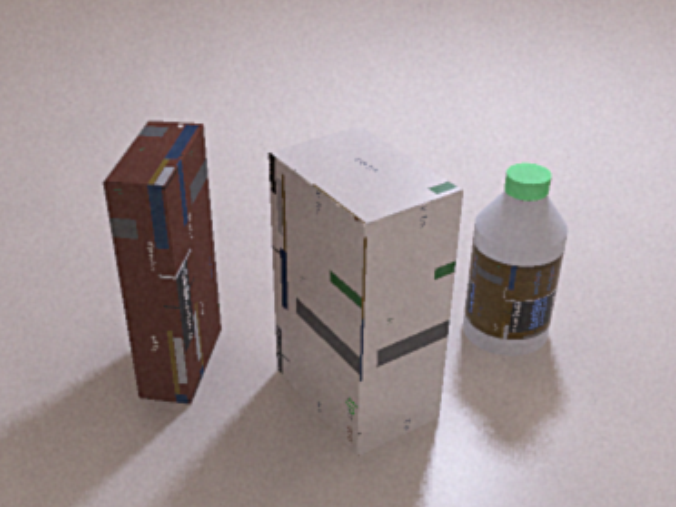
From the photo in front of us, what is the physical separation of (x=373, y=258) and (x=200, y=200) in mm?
156

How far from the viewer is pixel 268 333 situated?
26.61 inches

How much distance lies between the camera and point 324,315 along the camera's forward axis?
54.5 cm

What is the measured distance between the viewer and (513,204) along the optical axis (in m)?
0.610

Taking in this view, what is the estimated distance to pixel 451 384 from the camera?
0.630 metres

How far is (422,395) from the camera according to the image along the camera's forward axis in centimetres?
57.7

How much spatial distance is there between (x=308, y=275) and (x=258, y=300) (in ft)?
0.564

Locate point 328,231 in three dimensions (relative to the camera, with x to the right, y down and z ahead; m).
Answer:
(-0.006, -0.013, 0.507)

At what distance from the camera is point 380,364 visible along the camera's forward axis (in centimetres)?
53.6

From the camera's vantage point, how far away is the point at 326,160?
0.532 m

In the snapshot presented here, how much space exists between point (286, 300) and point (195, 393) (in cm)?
9.9

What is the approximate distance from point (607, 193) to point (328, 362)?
41.7cm

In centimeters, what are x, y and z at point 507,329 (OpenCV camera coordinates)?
(12.3, 5.6, 64.5)

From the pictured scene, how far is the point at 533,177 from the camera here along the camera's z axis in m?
0.605

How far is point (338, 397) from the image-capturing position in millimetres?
564

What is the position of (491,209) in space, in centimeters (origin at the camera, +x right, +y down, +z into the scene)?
(10.7, -3.0, 62.3)
